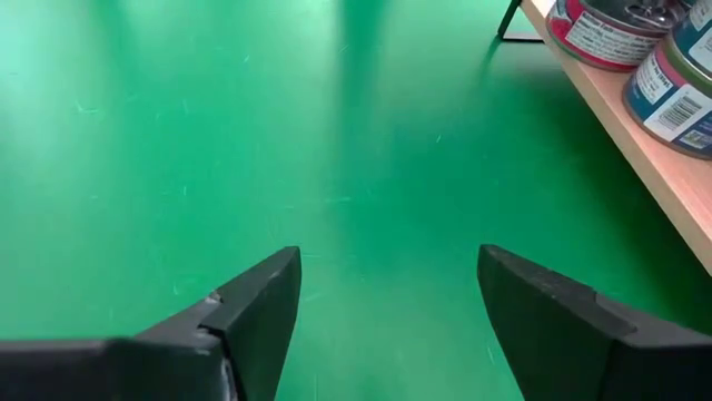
Operator: From the red round tin at column 609, row 31, is the gripper toward the left or right edge of the image?
Robot: Left
Operator: From the camera's perspective, does the blue-labelled tin at column 665, row 100 sit right or left of the hand?
Robot: Right
Operator: From what you can see on screen, is the red round tin at column 609, row 31 up or down from the blue-labelled tin at column 665, row 100?
Robot: Up
Operator: After the gripper moves 20cm in its pointing direction, are the fingertips short of the point level with the blue-labelled tin at column 665, row 100? Write 1 for yes and 0 for no.
Robot: 0
Operator: Advancing 40cm: do the gripper fingertips pass the red round tin at column 609, row 31? Write 1 for yes and 0 for no.
Robot: 1
